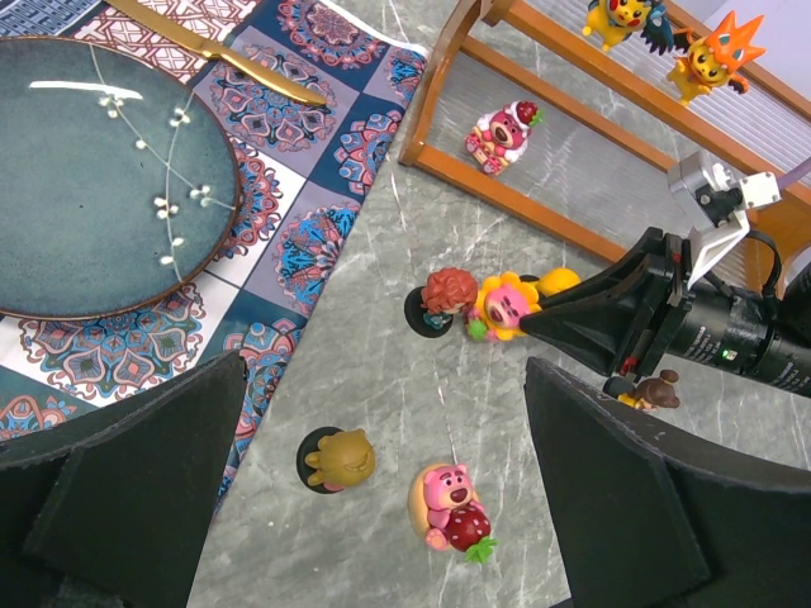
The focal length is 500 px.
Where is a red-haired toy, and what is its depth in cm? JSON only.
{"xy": [449, 291], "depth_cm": 38.6}
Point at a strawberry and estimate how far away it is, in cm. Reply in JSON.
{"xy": [465, 531], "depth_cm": 33.4}
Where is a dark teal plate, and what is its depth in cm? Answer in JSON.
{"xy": [89, 252], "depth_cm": 33.1}
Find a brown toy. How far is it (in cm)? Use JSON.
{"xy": [333, 459], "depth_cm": 31.6}
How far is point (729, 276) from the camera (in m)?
0.62
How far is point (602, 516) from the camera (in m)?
0.09
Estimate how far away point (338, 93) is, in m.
0.47
